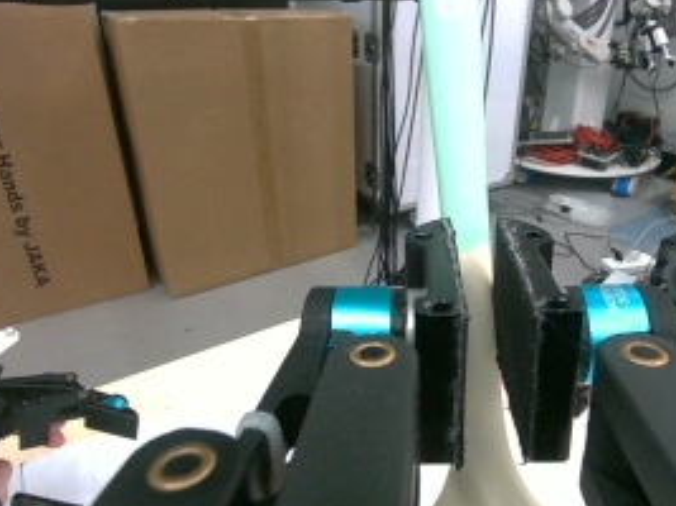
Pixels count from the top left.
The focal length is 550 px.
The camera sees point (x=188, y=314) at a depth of 195.9 centimeters.
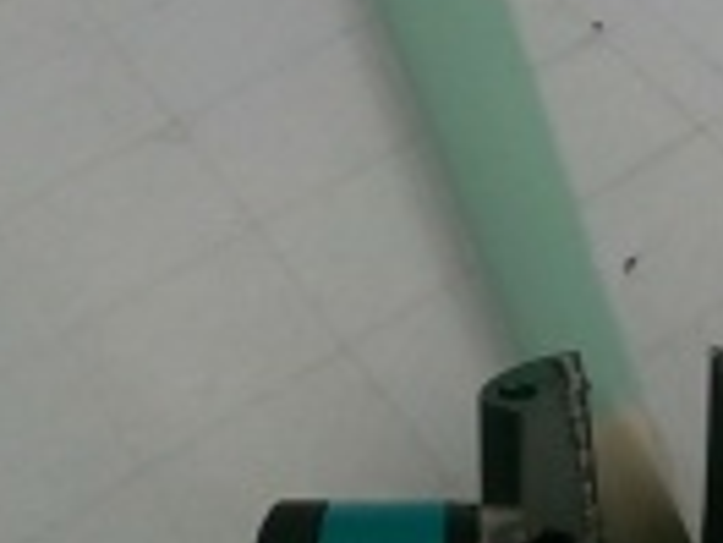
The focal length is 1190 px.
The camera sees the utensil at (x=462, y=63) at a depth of 14.2 centimeters.
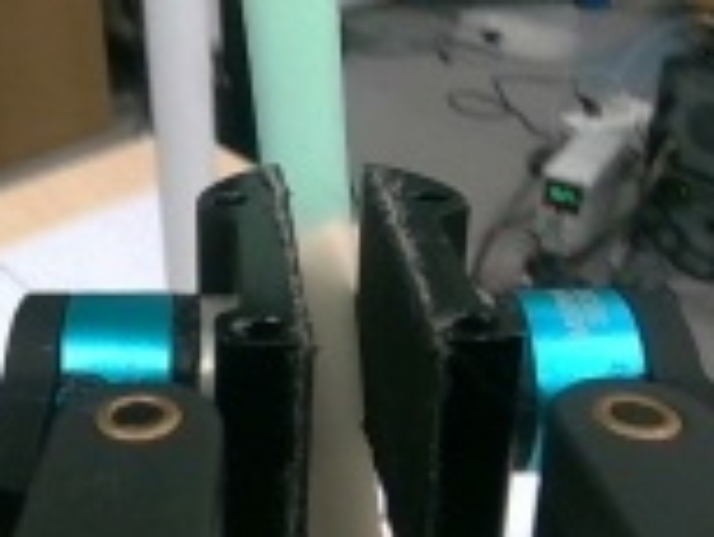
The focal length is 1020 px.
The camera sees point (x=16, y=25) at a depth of 202.6 centimeters.
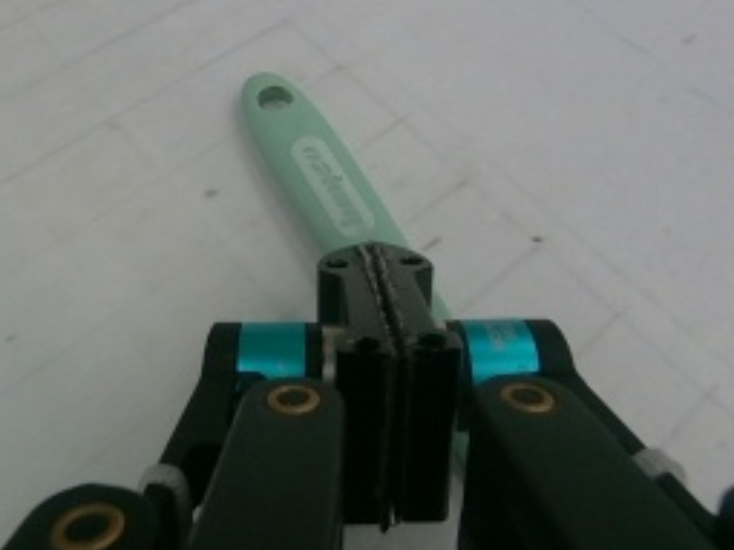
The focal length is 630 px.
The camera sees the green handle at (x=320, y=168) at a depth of 11.9 centimeters.
